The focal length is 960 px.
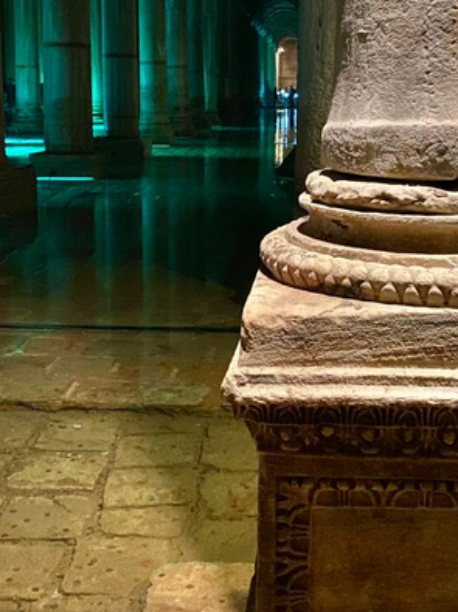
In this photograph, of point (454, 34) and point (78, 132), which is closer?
point (454, 34)

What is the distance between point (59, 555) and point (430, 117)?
1.92 metres

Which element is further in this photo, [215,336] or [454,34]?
[215,336]

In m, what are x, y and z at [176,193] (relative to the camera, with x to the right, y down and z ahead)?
(-0.64, -1.38, 11.73)

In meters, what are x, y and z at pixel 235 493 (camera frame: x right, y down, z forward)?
(0.02, 0.65, 3.44)

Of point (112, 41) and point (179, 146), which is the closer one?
point (112, 41)

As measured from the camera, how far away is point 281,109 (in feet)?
158

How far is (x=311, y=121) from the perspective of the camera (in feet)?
17.2

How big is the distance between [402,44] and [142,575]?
1.81 m

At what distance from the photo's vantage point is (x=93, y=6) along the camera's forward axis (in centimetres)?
2785

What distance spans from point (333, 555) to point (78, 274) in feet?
17.7

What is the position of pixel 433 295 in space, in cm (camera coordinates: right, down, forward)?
(37, -2, 171)

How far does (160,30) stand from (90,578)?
16660 mm

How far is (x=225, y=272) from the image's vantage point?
6996 millimetres

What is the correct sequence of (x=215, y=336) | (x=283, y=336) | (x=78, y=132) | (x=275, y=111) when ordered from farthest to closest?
(x=275, y=111)
(x=78, y=132)
(x=215, y=336)
(x=283, y=336)

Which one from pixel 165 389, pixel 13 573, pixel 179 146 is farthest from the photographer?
pixel 179 146

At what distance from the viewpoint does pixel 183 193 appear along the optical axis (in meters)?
11.7

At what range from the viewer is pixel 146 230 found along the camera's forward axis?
29.3 ft

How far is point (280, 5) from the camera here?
5213 cm

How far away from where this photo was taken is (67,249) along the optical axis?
800cm

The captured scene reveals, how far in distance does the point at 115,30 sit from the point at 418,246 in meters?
13.8

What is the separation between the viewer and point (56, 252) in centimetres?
787

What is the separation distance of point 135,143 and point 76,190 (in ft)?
11.1
